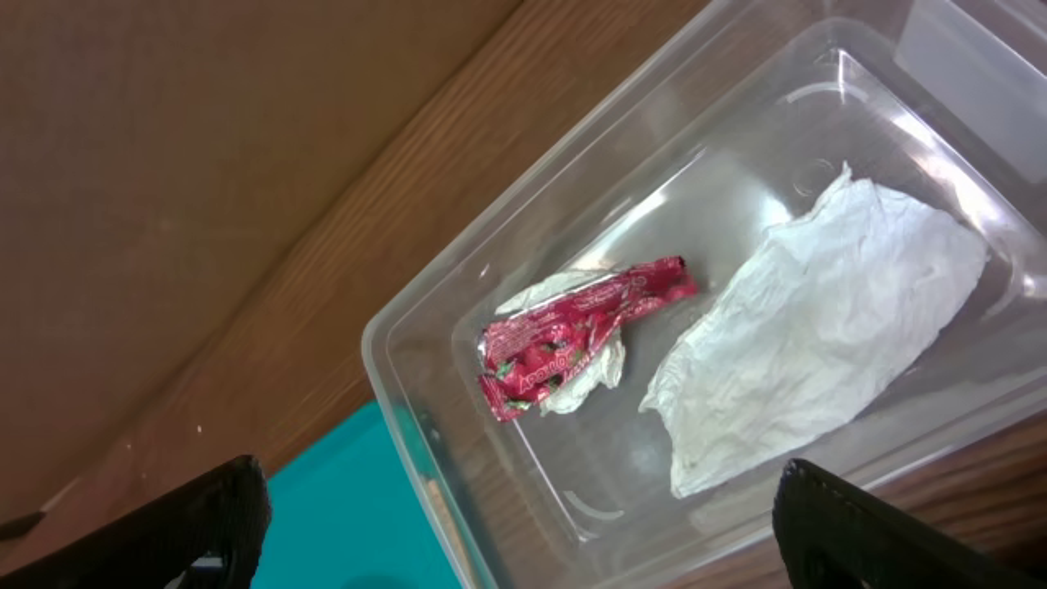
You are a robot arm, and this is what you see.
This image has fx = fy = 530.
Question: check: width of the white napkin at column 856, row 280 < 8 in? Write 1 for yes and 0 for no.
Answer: 1

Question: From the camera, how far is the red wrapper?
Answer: 12.4 in

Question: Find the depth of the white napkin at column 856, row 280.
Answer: 10.3 in

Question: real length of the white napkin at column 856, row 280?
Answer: 7.1 in

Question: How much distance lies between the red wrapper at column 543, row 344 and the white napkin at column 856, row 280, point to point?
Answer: 6.5 in

